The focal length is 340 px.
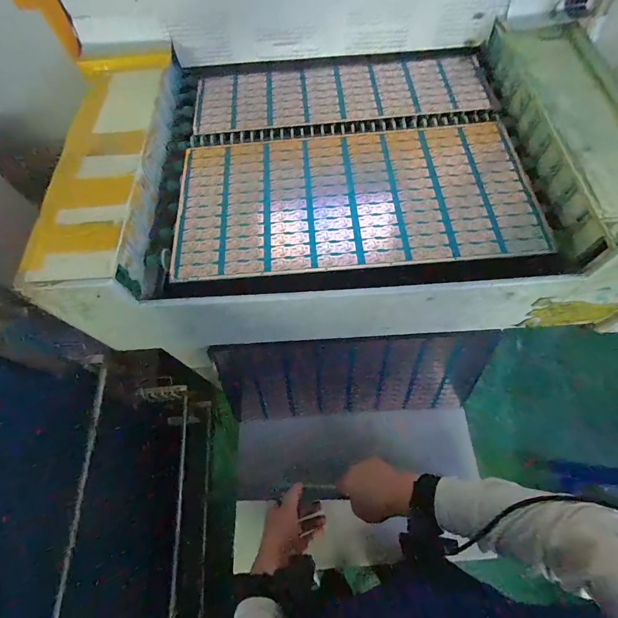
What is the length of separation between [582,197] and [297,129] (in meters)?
0.508

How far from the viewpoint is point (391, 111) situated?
0.698m

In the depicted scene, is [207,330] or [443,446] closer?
[207,330]

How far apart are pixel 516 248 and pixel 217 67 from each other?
74.1 centimetres

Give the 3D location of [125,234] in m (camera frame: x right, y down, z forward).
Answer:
(-0.280, -0.115, 0.523)

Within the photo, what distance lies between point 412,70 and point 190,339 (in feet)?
2.439

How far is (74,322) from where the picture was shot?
0.567 meters

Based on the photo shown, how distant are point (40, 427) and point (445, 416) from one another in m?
0.841

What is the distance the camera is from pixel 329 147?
2.117 ft

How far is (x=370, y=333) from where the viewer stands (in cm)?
72.1

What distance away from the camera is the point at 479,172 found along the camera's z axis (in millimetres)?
605

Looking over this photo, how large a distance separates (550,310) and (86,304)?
76.4 cm

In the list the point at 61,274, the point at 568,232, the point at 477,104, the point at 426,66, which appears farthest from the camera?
the point at 426,66

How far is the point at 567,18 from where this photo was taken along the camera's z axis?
2.298 ft

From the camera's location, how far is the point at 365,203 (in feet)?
1.901

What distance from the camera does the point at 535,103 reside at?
2.009ft

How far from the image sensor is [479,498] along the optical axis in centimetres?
42.4

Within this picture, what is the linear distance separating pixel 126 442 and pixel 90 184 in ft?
1.599

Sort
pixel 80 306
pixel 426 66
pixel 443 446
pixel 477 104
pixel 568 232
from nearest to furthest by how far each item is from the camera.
pixel 80 306 → pixel 568 232 → pixel 477 104 → pixel 426 66 → pixel 443 446

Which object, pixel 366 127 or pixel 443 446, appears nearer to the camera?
pixel 366 127

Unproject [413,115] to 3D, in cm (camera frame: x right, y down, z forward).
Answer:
(21.1, -39.0, 69.1)

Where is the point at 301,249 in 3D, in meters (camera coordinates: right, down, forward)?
(-0.012, -0.096, 0.548)

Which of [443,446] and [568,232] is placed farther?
[443,446]
